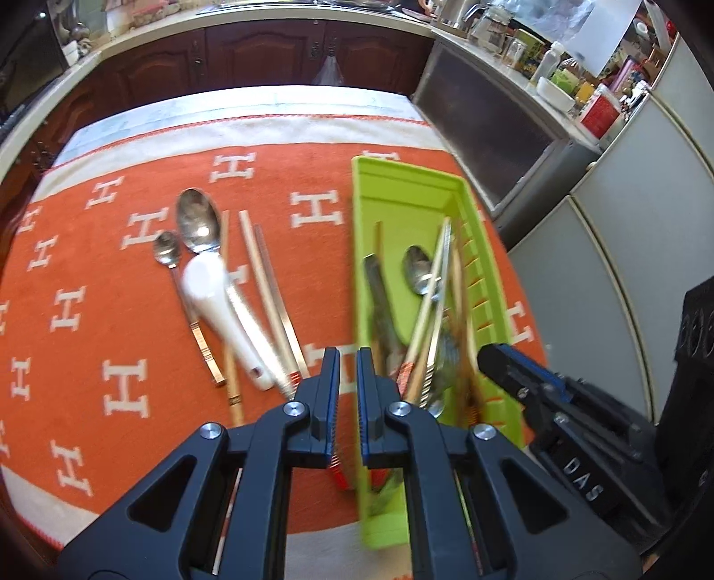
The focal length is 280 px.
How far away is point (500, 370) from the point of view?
0.409 feet

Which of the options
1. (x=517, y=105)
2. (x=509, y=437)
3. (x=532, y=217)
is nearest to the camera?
(x=509, y=437)

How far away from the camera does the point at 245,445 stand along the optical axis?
6.7 centimetres

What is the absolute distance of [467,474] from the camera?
0.061 metres

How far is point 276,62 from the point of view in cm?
64.5

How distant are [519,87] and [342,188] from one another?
565 millimetres

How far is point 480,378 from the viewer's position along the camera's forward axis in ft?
0.651

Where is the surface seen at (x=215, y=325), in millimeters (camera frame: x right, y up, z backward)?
(-95, -32, -178)

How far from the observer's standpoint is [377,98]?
16.17 inches

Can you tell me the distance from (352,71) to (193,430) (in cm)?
103.1

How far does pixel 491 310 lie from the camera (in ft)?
0.660

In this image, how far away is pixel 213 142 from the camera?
27.9 cm

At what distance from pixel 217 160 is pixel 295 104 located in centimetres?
17.3

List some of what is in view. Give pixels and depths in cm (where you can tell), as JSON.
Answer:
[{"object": "orange cloth", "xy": [89, 312]}, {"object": "green utensil tray", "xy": [392, 187], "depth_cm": 26.2}, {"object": "small spoon", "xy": [167, 250], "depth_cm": 20.0}, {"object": "white ceramic spoon", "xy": [209, 290], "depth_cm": 18.0}, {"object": "large steel spoon", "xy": [198, 221], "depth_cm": 20.8}]

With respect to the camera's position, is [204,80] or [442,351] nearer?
[442,351]

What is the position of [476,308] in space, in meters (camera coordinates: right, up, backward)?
(0.111, -0.024, -0.220)

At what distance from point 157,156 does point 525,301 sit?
1.542 feet

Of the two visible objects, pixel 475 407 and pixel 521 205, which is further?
pixel 521 205
